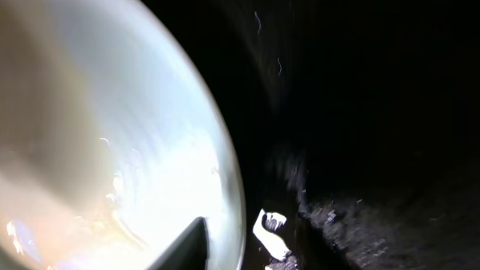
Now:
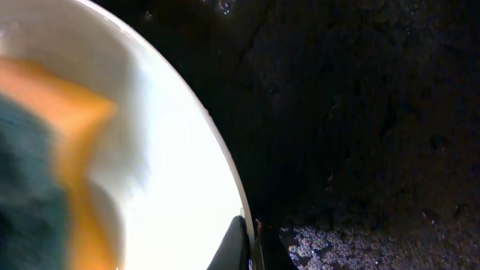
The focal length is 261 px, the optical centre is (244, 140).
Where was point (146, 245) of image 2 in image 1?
[137, 188]
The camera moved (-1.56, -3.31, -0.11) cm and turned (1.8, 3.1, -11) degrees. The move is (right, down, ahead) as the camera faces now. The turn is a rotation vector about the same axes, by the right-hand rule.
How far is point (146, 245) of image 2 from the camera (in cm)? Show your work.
Same point in image 1: (137, 188)
Lens distortion: small
Corrected for the turn = (137, 188) rotated by (-1.8, -3.1, 11) degrees = (111, 174)
Parallax in y = 174 − 245 = -71 px
Pixels from centre = 174 − 140 = 34 px
Depth = (focal length × move down − pixels from centre × move ahead) / parallax = (261 × (-3.31) − 34 × (-0.11)) / (-71) = (-863.91 − (-3.74)) / (-71) = -860.17 / (-71) = 12.1 cm
